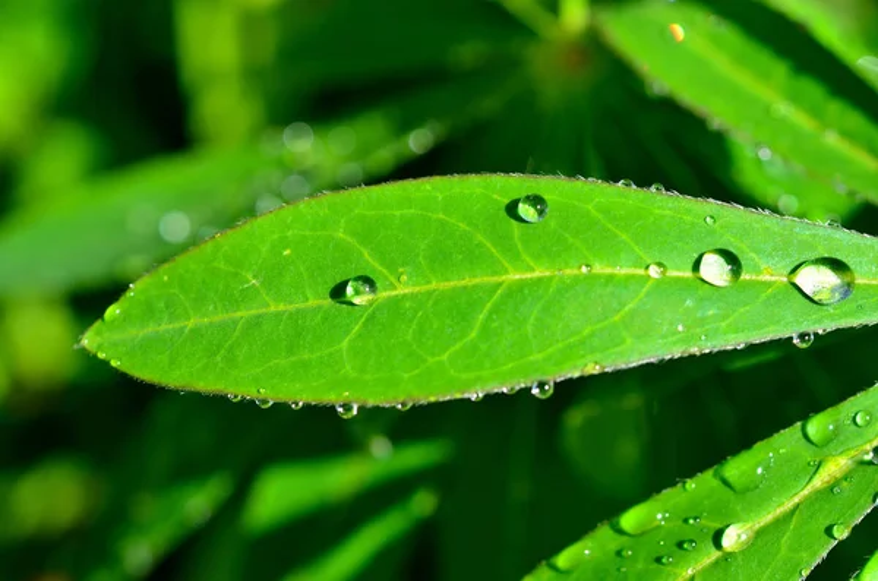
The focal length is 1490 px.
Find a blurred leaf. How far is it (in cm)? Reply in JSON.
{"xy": [329, 482], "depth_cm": 11.7}
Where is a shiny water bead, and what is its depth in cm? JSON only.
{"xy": [824, 280], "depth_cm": 8.5}
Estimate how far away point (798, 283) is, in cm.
8.4
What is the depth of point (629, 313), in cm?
8.3
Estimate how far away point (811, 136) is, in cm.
10.3
